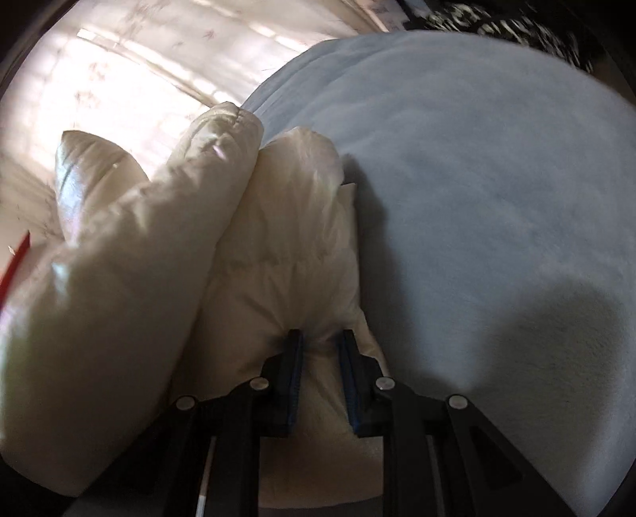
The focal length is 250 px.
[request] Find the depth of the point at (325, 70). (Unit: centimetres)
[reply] It's roughly 41.0cm from the lens.
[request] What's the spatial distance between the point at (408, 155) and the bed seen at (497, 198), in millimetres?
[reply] Around 84mm, point to point.
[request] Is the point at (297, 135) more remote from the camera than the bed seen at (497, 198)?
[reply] Yep
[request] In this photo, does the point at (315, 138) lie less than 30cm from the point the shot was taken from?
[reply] Yep
